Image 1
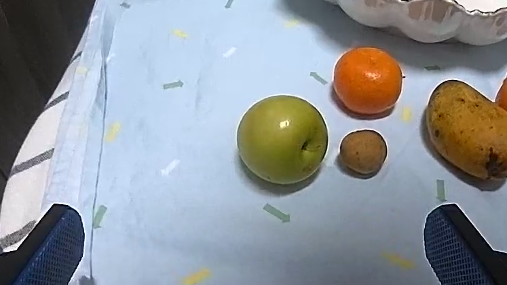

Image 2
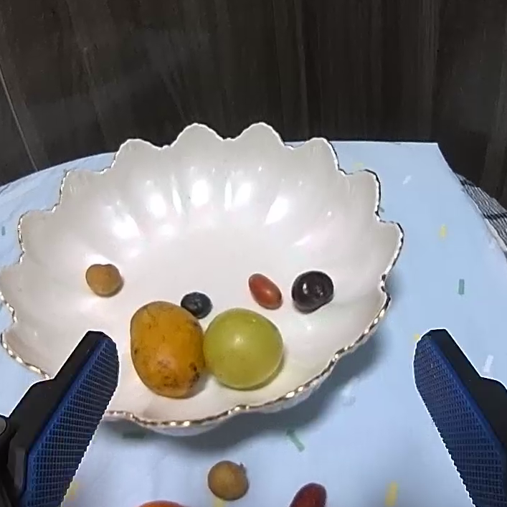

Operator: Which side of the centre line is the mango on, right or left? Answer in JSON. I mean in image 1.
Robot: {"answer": "right"}
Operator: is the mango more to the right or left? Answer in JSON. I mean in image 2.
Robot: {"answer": "left"}
